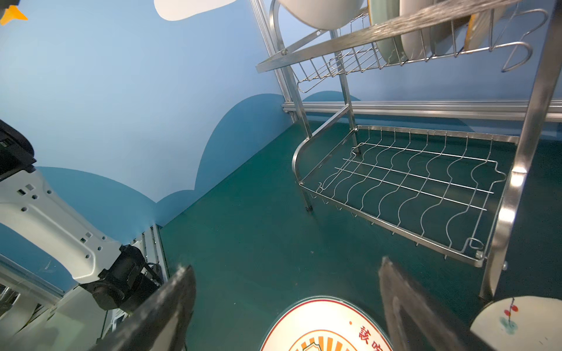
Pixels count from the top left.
Relative to the jaws, the side-to-side position of the orange-sunburst white plate near (323, 323) is 6.1 cm right.
To line up with the rack near (434, 185), the gripper must shift right.
The camera sees the rack near (434, 185) at a depth of 40.0 cm.
The TCP, moving up or down in the tool frame to center on the orange-sunburst white plate near (323, 323), needs to go 24.4 cm down.
The approach-axis offset between the TCP and the orange-sunburst white plate near (323, 323) is 10.3 cm.
